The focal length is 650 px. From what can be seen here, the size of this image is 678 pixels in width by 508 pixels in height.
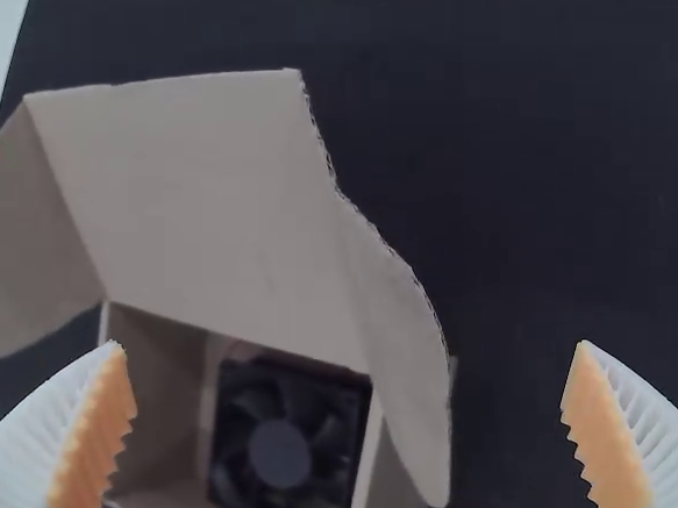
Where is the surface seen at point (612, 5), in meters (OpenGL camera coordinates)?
(0.152, 0.140, -0.301)

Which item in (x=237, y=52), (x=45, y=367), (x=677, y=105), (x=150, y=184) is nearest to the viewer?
(x=150, y=184)

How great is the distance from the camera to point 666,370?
0.27 metres

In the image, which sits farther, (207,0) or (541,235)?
(207,0)

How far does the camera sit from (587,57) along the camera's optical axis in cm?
30.7

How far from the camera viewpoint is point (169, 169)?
24.0cm

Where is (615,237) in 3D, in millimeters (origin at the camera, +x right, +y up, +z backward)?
(138, 8, -293)

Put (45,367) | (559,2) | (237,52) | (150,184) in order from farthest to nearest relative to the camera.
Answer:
(45,367) > (237,52) > (559,2) > (150,184)

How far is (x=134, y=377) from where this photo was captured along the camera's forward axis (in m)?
0.35

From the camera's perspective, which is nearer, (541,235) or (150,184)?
(150,184)

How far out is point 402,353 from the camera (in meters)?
0.16

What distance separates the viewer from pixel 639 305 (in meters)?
0.28

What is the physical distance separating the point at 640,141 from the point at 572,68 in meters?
0.06

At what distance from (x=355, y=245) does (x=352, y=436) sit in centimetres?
18.7

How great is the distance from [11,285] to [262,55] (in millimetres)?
229

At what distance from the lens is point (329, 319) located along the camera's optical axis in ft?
0.80

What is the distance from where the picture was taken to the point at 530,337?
1.016 ft

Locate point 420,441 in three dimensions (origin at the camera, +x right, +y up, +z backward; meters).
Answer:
(0.022, -0.051, -0.167)

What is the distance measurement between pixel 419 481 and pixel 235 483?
0.21m

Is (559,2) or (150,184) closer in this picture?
(150,184)

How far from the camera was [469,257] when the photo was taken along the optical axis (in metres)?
0.33

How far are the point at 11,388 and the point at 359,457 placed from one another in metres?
0.39

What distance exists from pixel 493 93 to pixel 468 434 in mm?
183
